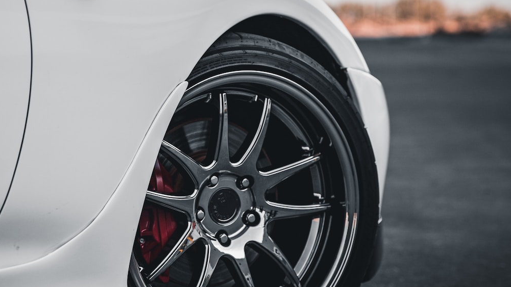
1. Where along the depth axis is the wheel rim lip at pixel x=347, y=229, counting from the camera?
Approximately 1.876 m.
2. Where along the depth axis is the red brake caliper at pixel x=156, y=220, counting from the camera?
Approximately 1.833 m.
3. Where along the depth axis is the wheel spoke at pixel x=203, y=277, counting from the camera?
Approximately 1.808 m.
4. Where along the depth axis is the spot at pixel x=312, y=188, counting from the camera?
Approximately 1.922 m.
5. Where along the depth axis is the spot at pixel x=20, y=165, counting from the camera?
Approximately 1.563 m.
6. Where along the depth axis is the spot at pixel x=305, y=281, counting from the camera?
Approximately 1.883 m.
